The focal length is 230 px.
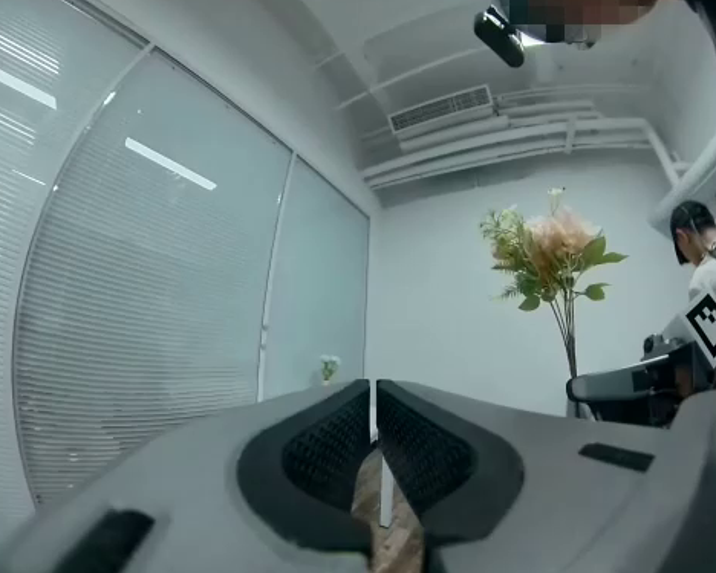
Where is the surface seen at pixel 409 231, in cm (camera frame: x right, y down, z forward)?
(26.6, -28.6, 115.7)

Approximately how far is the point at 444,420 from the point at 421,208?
1.217 metres

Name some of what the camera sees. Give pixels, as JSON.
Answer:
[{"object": "flowers", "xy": [553, 254]}]

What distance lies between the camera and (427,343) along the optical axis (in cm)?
106.3

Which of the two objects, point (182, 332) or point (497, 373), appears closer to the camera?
point (182, 332)

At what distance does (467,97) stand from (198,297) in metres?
1.409

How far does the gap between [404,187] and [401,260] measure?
0.424 metres

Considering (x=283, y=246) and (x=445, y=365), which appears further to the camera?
(x=445, y=365)

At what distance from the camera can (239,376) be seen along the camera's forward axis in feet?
1.948

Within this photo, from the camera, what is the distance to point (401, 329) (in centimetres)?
111.0

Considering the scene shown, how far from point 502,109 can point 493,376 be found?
1.355 meters

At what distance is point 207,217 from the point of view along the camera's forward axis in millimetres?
492

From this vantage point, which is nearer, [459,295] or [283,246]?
[283,246]

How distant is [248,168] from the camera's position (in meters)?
0.572

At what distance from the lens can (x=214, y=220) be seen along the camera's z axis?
51.1 cm

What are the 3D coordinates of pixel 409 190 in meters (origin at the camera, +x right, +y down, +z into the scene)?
(0.280, -0.531, 1.184)

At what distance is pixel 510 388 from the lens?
900mm

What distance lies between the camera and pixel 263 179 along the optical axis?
619 mm
